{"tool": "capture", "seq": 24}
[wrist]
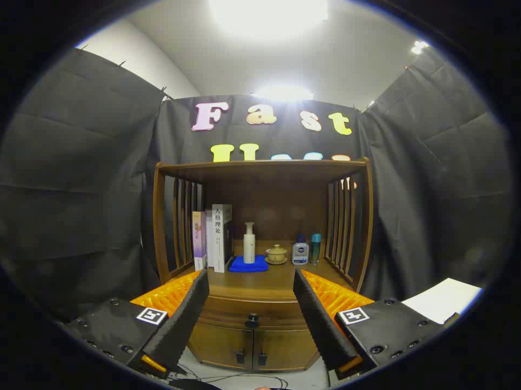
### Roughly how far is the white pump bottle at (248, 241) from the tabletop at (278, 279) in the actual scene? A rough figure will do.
Roughly 20 centimeters.

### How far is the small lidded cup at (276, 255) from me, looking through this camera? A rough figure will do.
The small lidded cup at (276, 255) sits about 63 centimeters away.

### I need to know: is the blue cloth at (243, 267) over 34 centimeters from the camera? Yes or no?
yes

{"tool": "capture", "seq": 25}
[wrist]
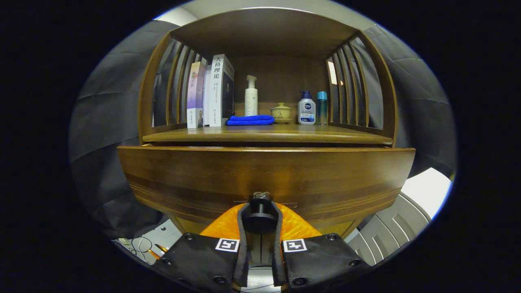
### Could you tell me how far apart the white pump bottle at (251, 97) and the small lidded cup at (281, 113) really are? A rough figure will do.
Best guess: 12 centimeters.

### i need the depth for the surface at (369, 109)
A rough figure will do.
Approximately 26 centimeters.

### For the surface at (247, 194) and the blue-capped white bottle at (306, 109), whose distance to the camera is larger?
I think the blue-capped white bottle at (306, 109).

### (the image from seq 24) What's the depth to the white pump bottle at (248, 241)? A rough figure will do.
Looks like 64 centimeters.

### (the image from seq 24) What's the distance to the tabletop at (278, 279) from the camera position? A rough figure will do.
Roughly 50 centimeters.

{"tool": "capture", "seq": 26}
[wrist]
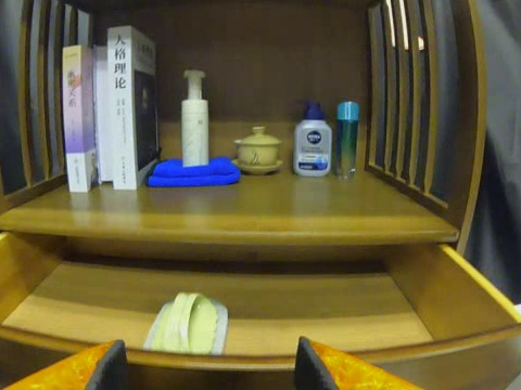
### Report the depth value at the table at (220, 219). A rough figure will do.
I'd say 37 centimeters.

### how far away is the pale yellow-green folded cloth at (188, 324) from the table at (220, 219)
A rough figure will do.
It's about 13 centimeters.

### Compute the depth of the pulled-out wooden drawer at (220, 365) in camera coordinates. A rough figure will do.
16 centimeters or so.

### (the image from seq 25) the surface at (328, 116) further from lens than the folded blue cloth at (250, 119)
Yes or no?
yes

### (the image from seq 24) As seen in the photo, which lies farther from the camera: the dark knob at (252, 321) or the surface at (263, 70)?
The surface at (263, 70) is the more distant one.

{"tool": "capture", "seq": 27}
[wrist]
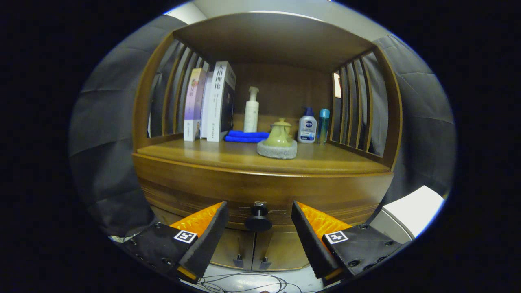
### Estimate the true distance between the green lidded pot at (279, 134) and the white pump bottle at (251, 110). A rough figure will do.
Estimated: 22 centimeters.

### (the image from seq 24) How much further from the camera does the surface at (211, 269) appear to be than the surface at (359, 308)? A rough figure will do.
Around 51 centimeters, I think.

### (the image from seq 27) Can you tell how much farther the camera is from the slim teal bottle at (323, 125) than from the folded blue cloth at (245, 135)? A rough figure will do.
Around 6 centimeters, I think.

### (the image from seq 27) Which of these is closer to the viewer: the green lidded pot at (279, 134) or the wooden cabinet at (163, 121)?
That would be the green lidded pot.

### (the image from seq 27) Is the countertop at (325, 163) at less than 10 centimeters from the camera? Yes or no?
no

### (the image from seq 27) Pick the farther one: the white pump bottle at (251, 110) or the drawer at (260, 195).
Looks like the white pump bottle.

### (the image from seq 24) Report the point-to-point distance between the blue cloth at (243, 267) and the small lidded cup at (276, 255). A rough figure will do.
Estimated: 14 centimeters.

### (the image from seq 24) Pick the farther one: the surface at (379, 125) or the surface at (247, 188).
The surface at (379, 125) is further.

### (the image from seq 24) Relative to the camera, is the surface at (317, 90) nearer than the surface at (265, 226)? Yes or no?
no

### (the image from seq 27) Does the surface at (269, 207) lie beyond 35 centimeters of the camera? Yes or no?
no

